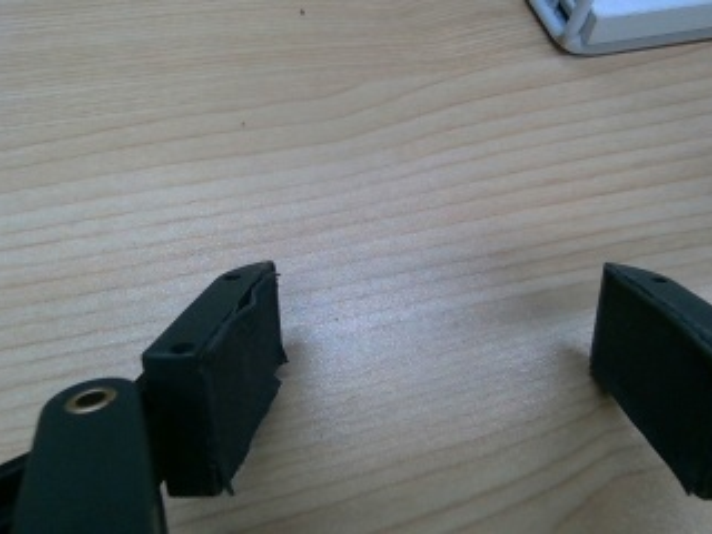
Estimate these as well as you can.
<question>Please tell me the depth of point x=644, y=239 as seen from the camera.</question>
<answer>11.7 cm</answer>
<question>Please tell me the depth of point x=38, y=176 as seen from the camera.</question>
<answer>13.9 cm</answer>
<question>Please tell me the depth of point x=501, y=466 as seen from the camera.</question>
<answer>9.4 cm</answer>
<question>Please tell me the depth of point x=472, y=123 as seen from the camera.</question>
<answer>14.0 cm</answer>
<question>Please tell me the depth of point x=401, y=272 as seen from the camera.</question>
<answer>11.7 cm</answer>
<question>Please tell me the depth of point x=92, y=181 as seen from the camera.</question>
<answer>13.7 cm</answer>
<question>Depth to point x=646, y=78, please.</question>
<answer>14.5 cm</answer>
